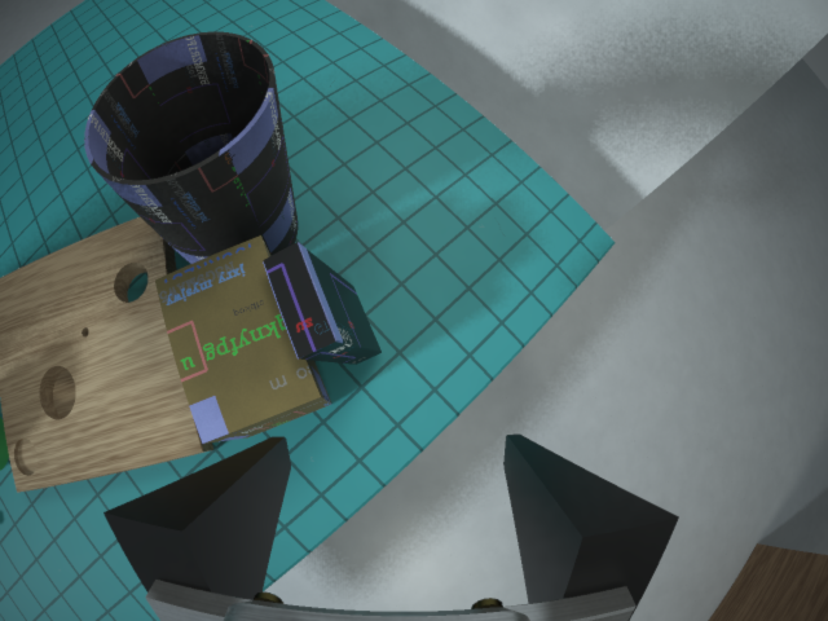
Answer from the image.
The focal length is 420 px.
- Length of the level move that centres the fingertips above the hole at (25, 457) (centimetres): 23
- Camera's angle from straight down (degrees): 17
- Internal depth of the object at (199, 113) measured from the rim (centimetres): 12
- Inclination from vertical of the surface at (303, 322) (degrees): 74
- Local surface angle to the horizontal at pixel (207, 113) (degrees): 88
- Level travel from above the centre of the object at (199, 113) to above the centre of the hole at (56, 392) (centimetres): 16
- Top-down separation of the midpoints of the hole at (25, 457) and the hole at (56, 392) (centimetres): 5
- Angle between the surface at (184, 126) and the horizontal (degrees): 88
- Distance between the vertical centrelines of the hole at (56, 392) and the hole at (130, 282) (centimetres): 9
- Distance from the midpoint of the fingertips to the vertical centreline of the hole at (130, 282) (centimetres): 17
